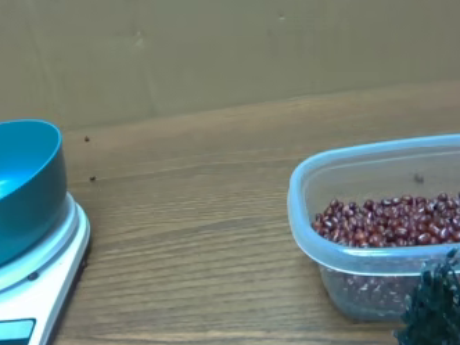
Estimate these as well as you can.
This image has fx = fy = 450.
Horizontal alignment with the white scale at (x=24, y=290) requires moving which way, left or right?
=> left
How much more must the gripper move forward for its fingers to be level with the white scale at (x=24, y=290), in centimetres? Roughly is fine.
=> roughly 19 cm
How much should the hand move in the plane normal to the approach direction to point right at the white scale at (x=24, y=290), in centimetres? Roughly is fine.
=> left by 13 cm / down by 18 cm
